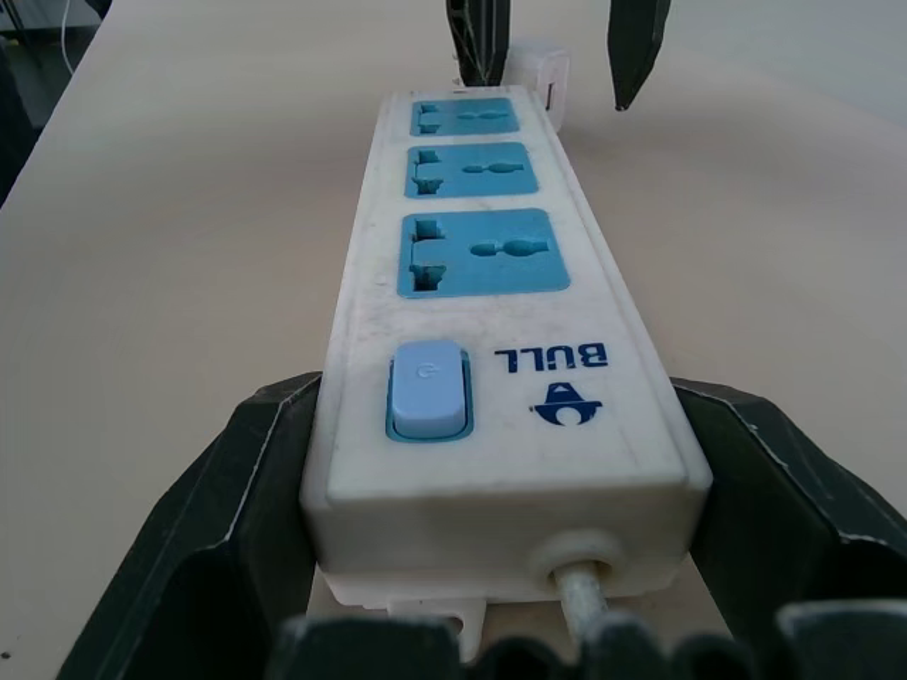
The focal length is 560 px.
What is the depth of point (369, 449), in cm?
7.4
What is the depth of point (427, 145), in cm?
15.8
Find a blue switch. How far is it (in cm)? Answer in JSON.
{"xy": [427, 404], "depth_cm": 7.6}
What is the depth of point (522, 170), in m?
0.143
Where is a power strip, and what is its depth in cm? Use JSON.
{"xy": [502, 439], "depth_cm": 7.4}
